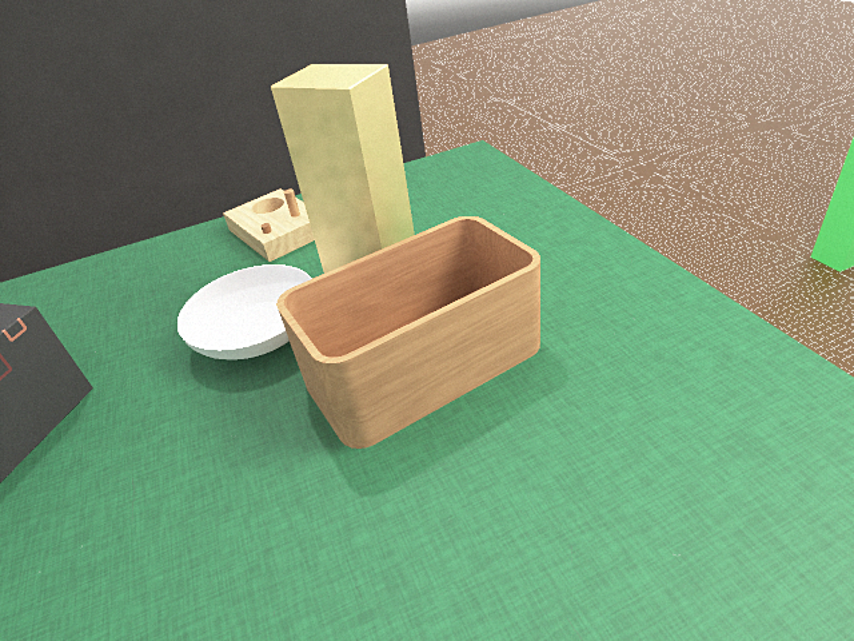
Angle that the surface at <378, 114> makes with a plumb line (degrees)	0 degrees
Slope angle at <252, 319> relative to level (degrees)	0 degrees
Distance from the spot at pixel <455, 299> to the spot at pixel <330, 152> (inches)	5.2 inches
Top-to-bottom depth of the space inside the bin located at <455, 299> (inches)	2.4 inches
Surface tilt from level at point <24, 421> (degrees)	90 degrees
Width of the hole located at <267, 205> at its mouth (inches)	1.2 inches
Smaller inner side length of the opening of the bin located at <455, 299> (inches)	2.7 inches
